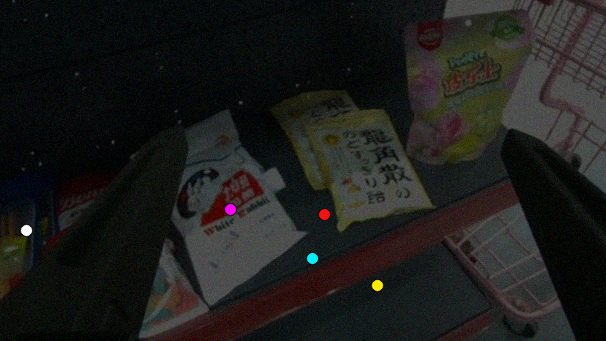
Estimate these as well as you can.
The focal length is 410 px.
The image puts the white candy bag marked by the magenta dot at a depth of 19.6 inches.
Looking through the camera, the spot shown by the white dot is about 19.5 inches away.
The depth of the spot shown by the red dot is 20.9 inches.
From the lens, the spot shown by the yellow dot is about 35.0 inches away.
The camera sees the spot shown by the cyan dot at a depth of 19.4 inches.
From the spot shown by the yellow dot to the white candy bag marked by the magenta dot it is 20.0 inches.
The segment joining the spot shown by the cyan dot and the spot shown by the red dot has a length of 2.5 inches.
